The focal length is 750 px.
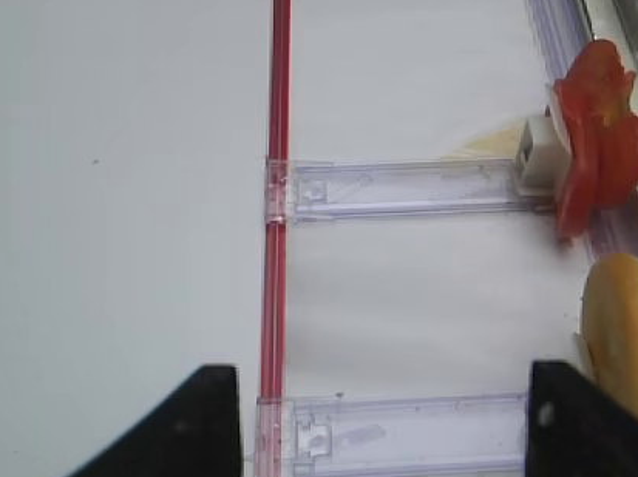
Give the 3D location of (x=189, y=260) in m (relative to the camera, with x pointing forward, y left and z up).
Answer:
(0.388, 0.065, -0.011)

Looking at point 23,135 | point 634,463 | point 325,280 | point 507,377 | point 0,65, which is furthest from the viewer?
point 0,65

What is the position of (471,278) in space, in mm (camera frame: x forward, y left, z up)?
(371, -76, -20)

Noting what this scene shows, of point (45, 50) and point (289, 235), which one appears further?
point (45, 50)

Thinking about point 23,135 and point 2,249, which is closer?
point 2,249

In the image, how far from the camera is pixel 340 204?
40.1cm

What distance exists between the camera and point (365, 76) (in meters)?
0.45

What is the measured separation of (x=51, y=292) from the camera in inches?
15.12

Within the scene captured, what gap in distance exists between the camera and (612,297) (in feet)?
0.88

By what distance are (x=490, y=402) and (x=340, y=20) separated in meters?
0.27

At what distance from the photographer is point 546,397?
104mm

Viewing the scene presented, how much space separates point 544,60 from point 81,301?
29.6cm

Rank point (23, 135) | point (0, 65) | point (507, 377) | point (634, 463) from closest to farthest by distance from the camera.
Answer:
point (634, 463) → point (507, 377) → point (23, 135) → point (0, 65)

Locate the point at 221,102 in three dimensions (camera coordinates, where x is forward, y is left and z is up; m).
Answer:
(0.448, 0.056, 0.079)

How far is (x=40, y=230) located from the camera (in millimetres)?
405

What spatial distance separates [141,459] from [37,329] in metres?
0.31

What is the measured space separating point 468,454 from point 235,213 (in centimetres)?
17.1

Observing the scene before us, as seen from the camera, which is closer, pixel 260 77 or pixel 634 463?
pixel 634 463

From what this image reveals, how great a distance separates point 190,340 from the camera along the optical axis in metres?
0.36

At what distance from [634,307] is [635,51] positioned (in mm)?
247

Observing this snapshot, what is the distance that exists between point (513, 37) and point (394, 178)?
134 mm

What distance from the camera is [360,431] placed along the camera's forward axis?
0.33 m

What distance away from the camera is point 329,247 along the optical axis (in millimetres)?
387
